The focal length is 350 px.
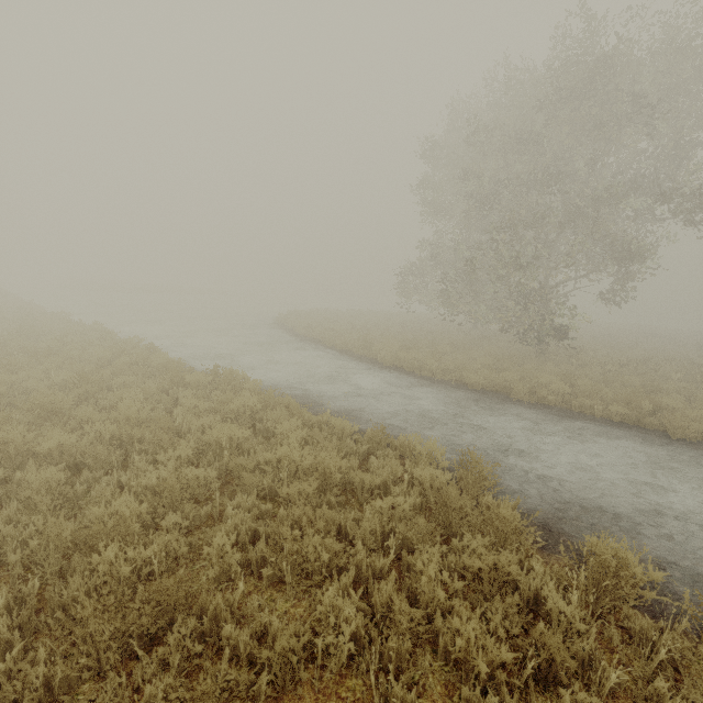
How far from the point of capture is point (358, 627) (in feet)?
10.1

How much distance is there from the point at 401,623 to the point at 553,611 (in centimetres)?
146

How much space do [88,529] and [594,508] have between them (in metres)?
7.02

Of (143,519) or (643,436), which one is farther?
(643,436)

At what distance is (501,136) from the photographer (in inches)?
647

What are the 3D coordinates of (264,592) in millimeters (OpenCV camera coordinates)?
(-915, 2527, 3684)

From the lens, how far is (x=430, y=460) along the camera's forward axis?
5.98 meters

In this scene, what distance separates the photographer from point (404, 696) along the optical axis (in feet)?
8.73

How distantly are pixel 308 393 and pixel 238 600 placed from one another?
6973 mm

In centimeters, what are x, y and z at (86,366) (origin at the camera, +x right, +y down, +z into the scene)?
(-769, 43, 1020)

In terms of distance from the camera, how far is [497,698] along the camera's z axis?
104 inches

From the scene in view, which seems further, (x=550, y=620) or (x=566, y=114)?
(x=566, y=114)

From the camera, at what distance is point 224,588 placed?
3701mm

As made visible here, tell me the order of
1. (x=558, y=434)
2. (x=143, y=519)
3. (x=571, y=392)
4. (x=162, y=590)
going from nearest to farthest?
(x=162, y=590) → (x=143, y=519) → (x=558, y=434) → (x=571, y=392)

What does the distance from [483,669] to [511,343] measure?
61.8 ft

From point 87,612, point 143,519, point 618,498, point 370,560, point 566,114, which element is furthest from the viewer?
point 566,114

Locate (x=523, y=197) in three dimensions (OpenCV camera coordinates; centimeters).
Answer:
(747, -670, 1527)

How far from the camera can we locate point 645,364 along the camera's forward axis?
16.3 m

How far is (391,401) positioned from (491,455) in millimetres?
3518

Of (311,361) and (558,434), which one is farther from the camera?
(311,361)

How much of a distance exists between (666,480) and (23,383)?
45.7ft
